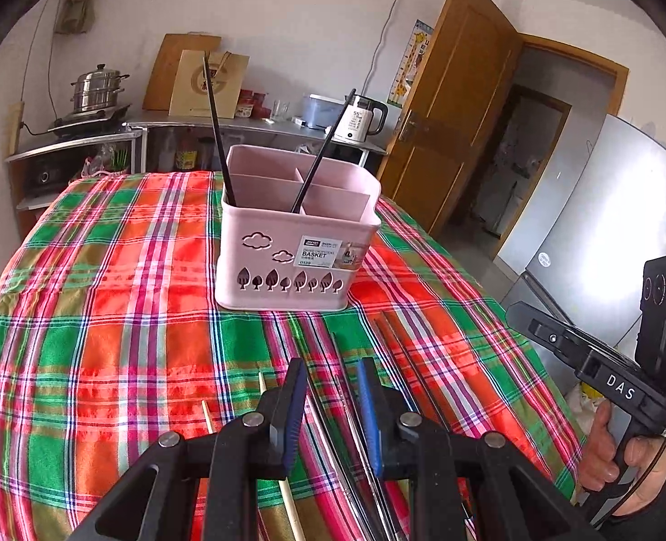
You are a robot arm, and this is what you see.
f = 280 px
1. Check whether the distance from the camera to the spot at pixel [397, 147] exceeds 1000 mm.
yes
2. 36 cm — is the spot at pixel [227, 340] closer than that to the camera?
yes
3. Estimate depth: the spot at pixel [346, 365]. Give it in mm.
253 mm
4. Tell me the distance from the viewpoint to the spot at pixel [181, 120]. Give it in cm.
88.5 cm
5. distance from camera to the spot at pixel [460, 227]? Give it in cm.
322.2 cm
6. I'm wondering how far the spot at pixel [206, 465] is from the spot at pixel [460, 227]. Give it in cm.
361.1 cm
